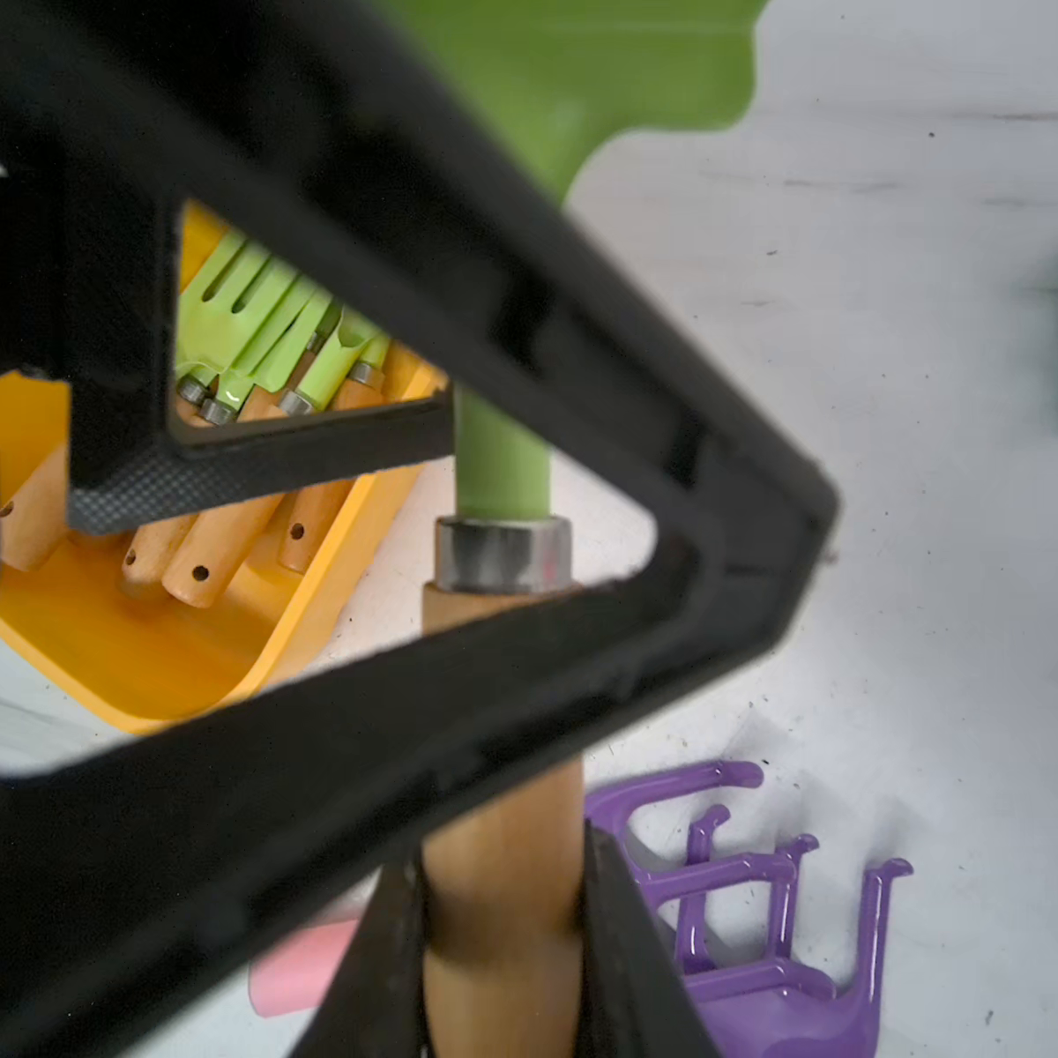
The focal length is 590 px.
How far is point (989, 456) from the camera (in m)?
0.229
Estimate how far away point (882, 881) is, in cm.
21.5
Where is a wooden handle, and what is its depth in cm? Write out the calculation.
Pixel: (502, 861)
Edge pixels: (427, 907), (578, 907)
Apparent size = 578 - 427 = 151 px
Actual size ≈ 1.9 cm
Depth = focal length × actual size / apparent size = 590 × 1.9 / 151 = 7.4 cm
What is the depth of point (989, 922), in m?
0.210
